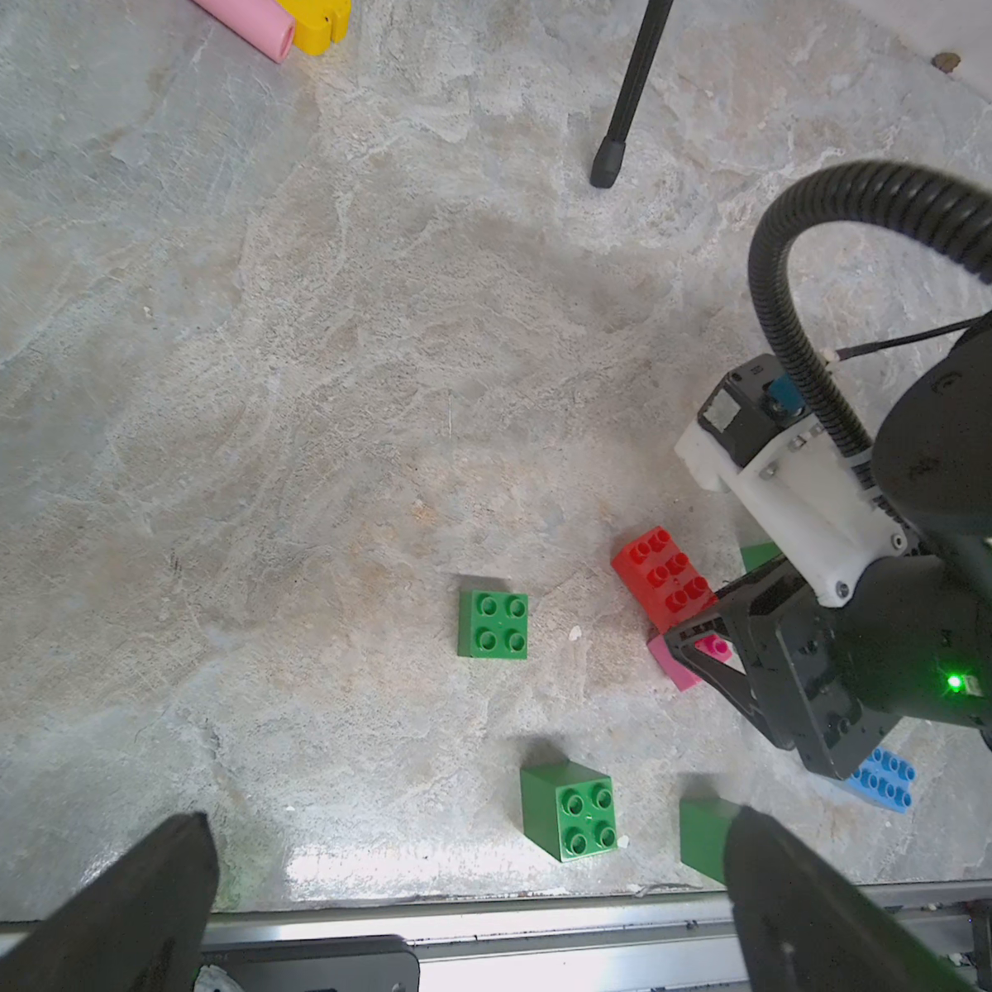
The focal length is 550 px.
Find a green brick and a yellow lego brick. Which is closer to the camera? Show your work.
Green brick: at (568, 797), depth: about 26.6 cm
Yellow lego brick: at (325, 32), depth: about 30.2 cm
Compare the depths: 26.6 < 30.2
Answer: green brick
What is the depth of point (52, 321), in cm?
24.5
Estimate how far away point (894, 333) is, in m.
0.45
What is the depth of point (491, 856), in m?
0.28
